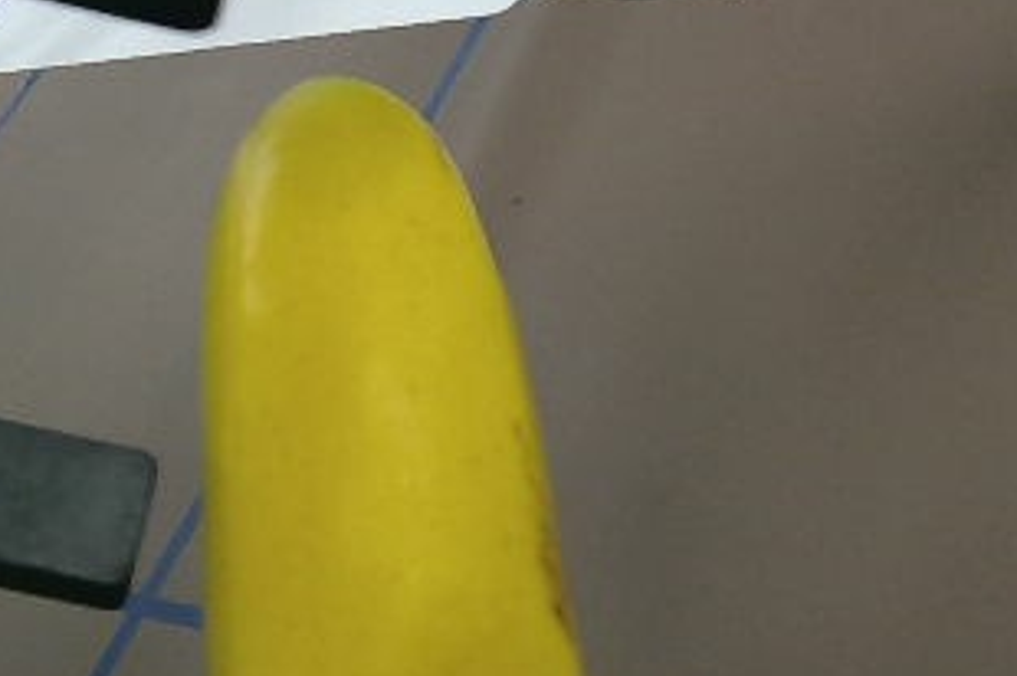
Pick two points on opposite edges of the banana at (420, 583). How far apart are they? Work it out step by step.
True span: about 3.4 cm
Opposite edges: (208, 595), (562, 576)
Span in pixels = sqrt((562 - 208)^2 + (595 - 576)^2) = 355 px
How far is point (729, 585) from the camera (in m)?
0.53
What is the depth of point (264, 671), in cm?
13.8
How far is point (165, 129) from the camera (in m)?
0.97
